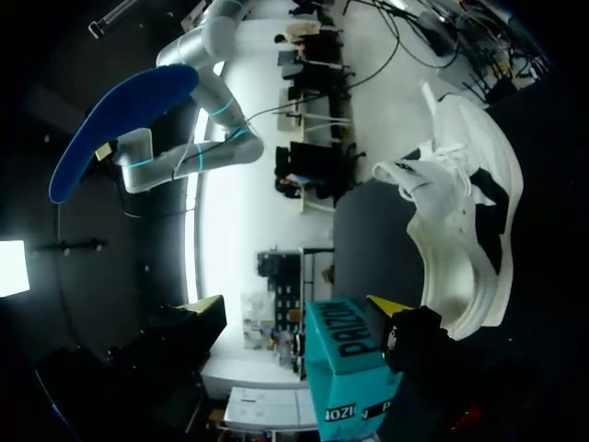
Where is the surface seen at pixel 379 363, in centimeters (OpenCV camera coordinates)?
(16.0, 25.9, 27.4)

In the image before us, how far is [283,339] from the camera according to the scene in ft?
10.07

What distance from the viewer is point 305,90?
8.590 ft

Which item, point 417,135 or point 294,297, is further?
point 294,297

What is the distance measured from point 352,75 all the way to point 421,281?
3179 mm

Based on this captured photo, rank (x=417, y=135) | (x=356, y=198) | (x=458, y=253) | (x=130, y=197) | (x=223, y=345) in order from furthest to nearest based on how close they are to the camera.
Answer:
(x=223, y=345) → (x=130, y=197) → (x=417, y=135) → (x=356, y=198) → (x=458, y=253)

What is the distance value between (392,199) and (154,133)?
3793mm

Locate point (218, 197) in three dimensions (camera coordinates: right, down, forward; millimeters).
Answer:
(-1311, -489, 3137)

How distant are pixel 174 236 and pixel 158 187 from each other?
0.89 m

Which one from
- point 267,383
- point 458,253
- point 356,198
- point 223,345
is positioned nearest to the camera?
point 458,253

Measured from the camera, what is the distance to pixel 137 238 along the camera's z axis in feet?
7.48

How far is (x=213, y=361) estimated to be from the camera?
2.92 meters

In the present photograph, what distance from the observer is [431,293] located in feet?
0.54

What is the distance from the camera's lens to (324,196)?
2.98m

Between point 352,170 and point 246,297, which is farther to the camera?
point 246,297

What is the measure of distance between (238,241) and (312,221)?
4.162 feet

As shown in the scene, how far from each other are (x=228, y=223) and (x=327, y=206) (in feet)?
5.44

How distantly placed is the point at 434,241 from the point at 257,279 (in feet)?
10.48

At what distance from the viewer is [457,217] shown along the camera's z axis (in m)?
0.12

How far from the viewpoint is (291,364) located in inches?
118.68

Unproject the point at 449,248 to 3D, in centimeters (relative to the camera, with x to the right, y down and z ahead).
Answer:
(16.4, 2.4, 15.8)

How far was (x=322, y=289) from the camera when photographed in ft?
10.46

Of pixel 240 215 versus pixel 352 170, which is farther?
pixel 240 215
